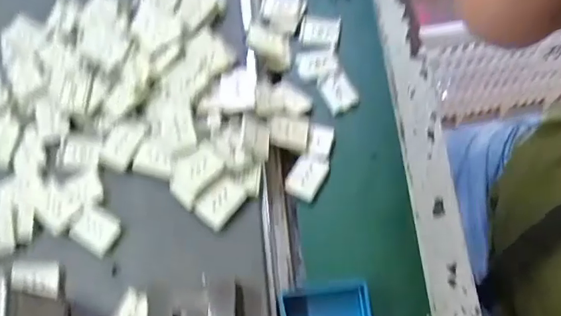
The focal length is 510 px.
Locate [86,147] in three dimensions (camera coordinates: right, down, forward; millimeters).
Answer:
(-162, -7, 452)

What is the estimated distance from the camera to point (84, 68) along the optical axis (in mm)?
475

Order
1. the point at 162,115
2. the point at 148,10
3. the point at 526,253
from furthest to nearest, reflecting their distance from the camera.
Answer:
the point at 148,10 > the point at 162,115 > the point at 526,253

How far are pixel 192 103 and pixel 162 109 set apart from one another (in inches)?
1.07

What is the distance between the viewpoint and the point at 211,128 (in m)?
0.439

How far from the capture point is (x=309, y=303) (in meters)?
0.396

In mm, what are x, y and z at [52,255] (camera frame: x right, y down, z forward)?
(-182, 80, 420)

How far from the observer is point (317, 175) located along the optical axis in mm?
452

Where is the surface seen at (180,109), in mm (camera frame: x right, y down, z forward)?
(-81, -38, 435)

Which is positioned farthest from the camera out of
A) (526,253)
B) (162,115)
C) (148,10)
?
(148,10)

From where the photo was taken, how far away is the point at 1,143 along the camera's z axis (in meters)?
0.469

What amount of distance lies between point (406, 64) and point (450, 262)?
0.639ft

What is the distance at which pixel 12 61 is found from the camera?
498mm

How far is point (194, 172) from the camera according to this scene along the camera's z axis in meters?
0.425

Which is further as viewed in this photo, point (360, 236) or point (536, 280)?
point (360, 236)

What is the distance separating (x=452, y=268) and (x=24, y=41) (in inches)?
17.00

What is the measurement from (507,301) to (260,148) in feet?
0.856

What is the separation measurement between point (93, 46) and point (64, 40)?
0.144ft

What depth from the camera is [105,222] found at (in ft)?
1.390

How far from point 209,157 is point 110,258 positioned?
4.50 inches

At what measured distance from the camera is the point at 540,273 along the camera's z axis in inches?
15.37

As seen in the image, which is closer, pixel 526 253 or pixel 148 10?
pixel 526 253

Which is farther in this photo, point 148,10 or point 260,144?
point 148,10
